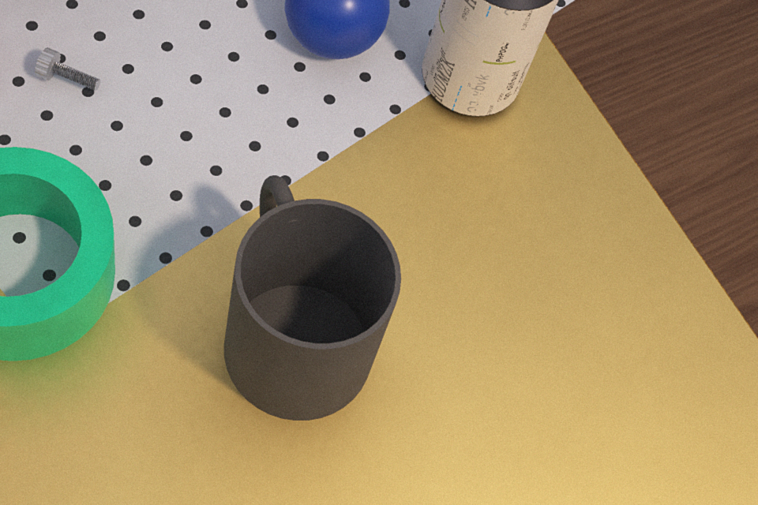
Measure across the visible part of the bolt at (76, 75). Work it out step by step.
Physical size ≈ 3.9 cm
Opposite edges: (38, 60), (98, 85)
Size in pixels = √((98 − 38)² + (85 − 60)²) = 65 px
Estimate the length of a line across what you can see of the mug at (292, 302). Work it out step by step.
Physical size ≈ 8.3 cm
Opposite edges: (233, 280), (383, 336)
Size in pixels = √((383 − 233)² + (336 − 280)²) = 160 px
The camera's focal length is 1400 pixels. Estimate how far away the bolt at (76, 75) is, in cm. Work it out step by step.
Distance from the camera = focal length × physical size / size in pixels = 1400 × 3.9 / 65 = 84.0 cm
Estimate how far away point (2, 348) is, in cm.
77.0
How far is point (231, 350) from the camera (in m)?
0.77
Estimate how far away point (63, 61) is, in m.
0.88
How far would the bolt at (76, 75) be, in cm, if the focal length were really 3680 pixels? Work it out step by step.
Distance from the camera = focal length × physical size / size in pixels = 3680 × 3.9 / 65 = 220.8 cm
